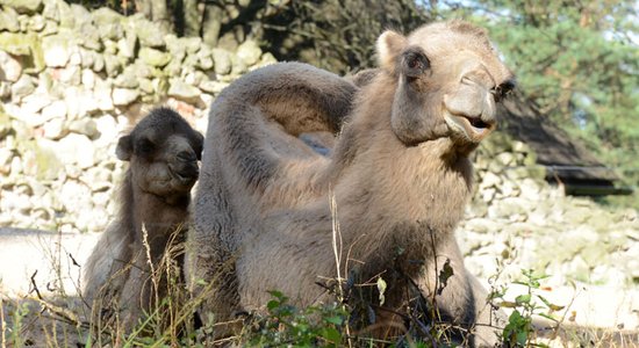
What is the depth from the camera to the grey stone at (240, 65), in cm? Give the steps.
Edge pixels: (238, 55), (238, 75)
True size across the view ≈ 27.0 cm
Size in the image = 75 − 55 = 20 px
Focal length ≈ 1090 px
Depth = focal length × true size ÷ size in the image = 1090 × 27.0 ÷ 20 = 1471.5 cm
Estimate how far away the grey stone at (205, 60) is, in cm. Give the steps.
Edge pixels: (205, 47), (205, 70)
True size across the view ≈ 31.0 cm
Size in the image = 70 − 47 = 23 px
Depth = focal length × true size ÷ size in the image = 1090 × 31.0 ÷ 23 = 1469.1 cm
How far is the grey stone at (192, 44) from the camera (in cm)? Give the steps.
Edge pixels: (180, 40), (201, 40)
True size across the view ≈ 28.4 cm
Size in the image = 201 − 180 = 21 px
Depth = focal length × true size ÷ size in the image = 1090 × 28.4 ÷ 21 = 1474.1 cm
